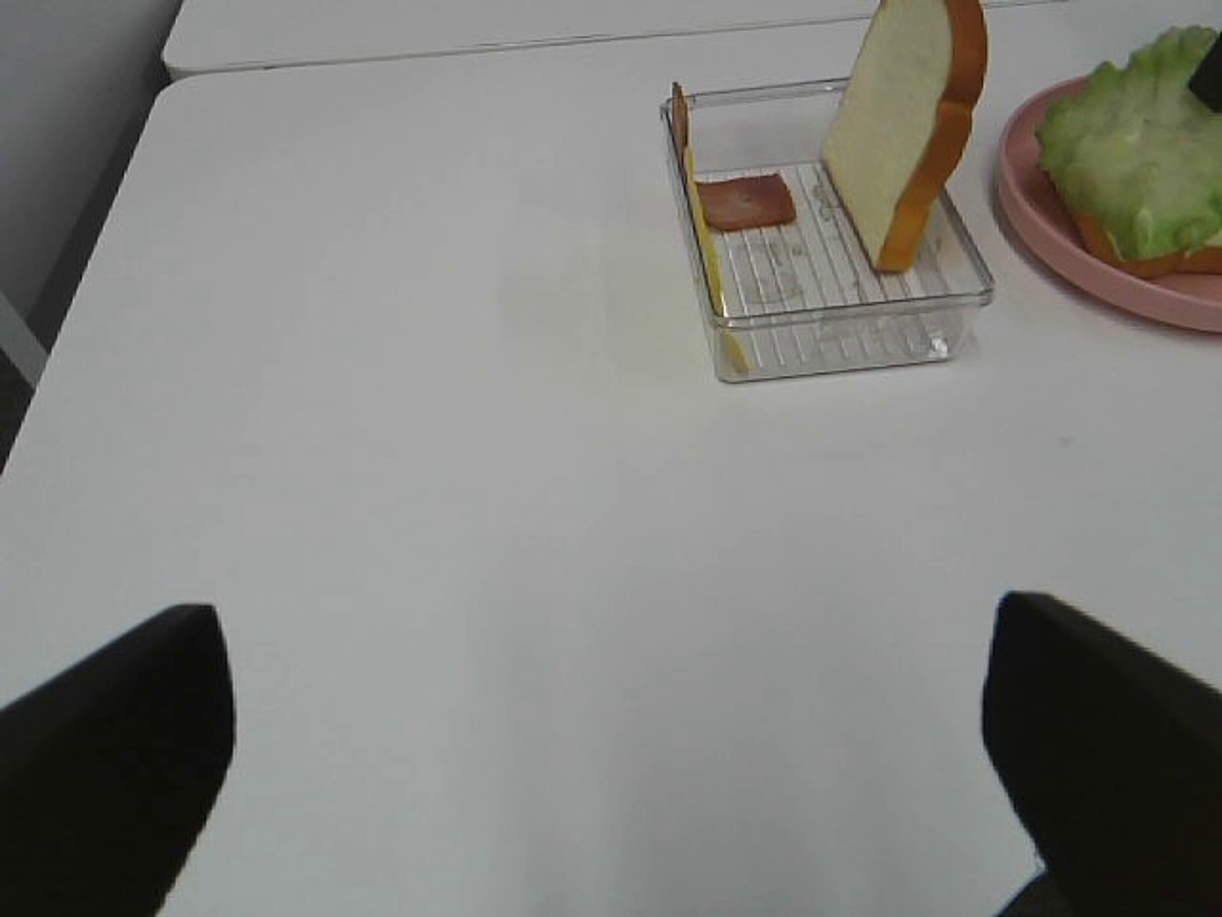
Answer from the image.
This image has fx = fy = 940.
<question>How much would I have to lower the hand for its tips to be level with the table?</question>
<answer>The drop is 23.9 centimeters.</answer>
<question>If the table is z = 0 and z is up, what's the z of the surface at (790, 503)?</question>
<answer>It's 0.0 centimeters up.</answer>
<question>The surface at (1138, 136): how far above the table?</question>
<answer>Its height is 6.2 centimeters.</answer>
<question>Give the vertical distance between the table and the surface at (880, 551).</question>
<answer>Its height is 0.0 centimeters.</answer>
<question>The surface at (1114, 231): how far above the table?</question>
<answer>Its height is 2.7 centimeters.</answer>
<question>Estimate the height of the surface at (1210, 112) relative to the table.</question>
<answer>It's 7.3 centimeters up.</answer>
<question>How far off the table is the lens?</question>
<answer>It's 35.2 centimeters up.</answer>
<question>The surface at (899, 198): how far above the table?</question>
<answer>It's 4.8 centimeters up.</answer>
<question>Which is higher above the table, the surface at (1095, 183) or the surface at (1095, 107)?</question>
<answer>It's the surface at (1095, 107).</answer>
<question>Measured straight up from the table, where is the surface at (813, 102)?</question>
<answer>It's 3.5 centimeters up.</answer>
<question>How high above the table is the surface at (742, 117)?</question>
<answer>Its height is 2.9 centimeters.</answer>
